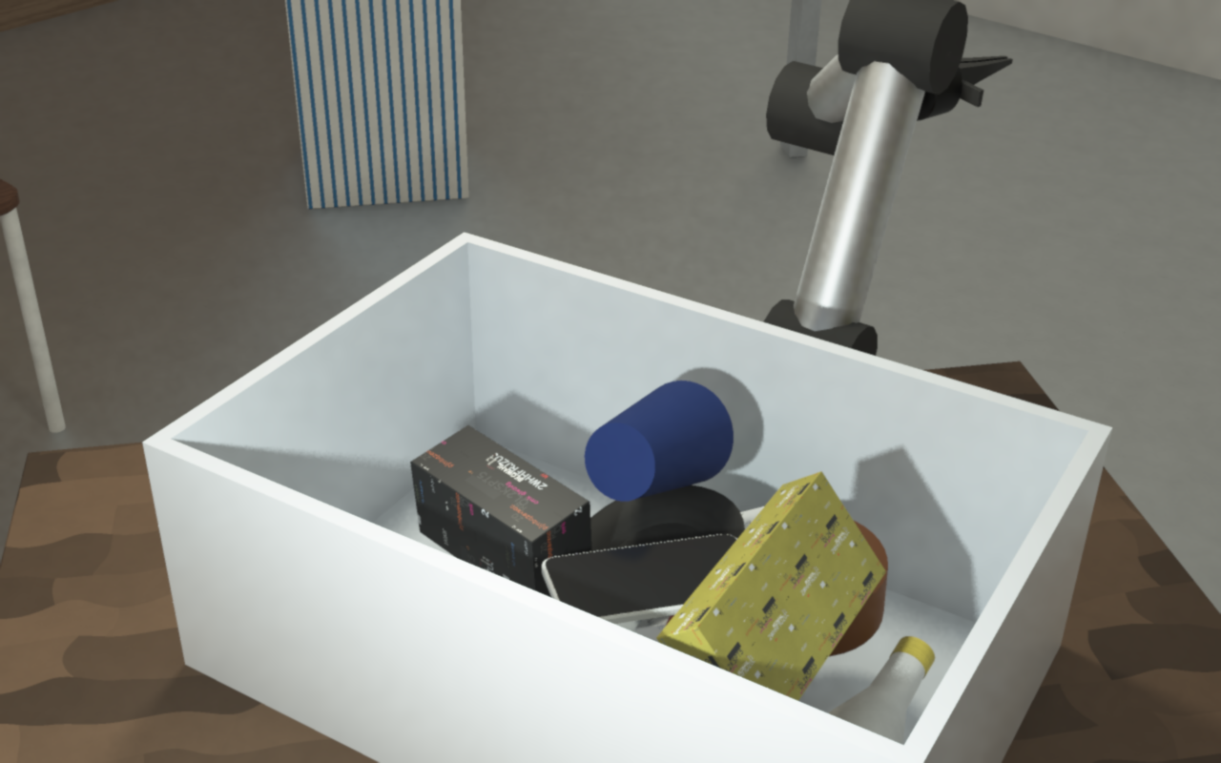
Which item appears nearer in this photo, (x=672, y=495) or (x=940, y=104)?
(x=672, y=495)

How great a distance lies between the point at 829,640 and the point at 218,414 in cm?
48.6

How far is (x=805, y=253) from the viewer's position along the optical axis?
3.233 meters

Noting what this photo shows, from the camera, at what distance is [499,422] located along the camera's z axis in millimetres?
1446

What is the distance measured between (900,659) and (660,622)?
0.595 ft

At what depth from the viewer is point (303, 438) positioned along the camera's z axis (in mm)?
1227

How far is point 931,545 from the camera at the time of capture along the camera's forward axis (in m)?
1.238

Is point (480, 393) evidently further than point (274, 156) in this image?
No

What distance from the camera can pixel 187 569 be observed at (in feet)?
3.714

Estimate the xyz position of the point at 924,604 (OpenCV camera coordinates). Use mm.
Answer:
(270, 191, 1270)

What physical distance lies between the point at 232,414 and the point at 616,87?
9.939 feet

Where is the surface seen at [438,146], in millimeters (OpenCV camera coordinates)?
(-390, -533, 3354)

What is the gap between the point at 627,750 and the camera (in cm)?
95.2

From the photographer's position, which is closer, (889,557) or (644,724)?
(644,724)

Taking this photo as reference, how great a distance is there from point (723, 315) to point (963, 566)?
28.9 cm

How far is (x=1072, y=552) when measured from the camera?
1127 millimetres

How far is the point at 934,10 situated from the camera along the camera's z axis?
1.279 meters
